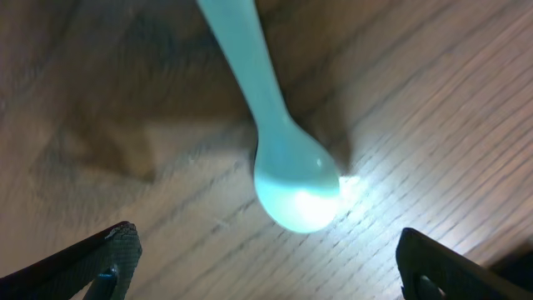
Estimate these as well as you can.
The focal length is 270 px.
**Along the gripper's axis, how far is the spoon ahead of the jaws?**
2.2 cm

**Relative to the gripper's current aim, how far over and up or down is the spoon?**
right: 1.2 cm, up: 2.0 cm

